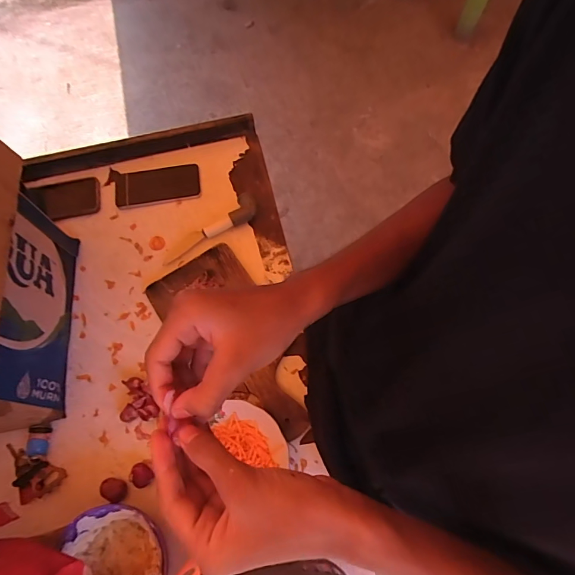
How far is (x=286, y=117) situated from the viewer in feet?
5.592

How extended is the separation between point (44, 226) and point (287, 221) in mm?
1007

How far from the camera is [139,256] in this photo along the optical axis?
2.407 feet

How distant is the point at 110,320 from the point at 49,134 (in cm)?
144.6

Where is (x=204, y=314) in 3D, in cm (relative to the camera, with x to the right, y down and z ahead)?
(-5.4, 1.7, 25.9)

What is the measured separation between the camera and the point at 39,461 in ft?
1.962

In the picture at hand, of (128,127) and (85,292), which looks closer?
(85,292)

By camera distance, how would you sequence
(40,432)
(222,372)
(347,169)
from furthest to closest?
1. (347,169)
2. (40,432)
3. (222,372)

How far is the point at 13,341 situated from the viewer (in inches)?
20.61

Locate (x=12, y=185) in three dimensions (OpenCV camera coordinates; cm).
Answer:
(-34.4, -12.8, 50.3)

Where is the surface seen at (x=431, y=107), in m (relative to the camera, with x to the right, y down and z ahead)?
(0.637, -0.798, 1.811)

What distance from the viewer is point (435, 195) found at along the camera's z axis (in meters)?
0.371

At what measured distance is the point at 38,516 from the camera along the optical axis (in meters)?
0.582

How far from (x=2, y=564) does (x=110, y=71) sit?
2093mm

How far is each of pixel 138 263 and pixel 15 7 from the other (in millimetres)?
2226

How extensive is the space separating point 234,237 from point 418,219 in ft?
1.418

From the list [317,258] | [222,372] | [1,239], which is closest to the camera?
[222,372]

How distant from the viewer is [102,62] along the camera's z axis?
198.4 cm

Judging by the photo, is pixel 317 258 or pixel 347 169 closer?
pixel 317 258

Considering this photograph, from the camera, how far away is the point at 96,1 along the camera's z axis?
6.963ft

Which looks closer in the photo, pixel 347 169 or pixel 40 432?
pixel 40 432

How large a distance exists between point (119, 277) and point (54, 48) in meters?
1.948

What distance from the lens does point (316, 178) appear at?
1644 millimetres
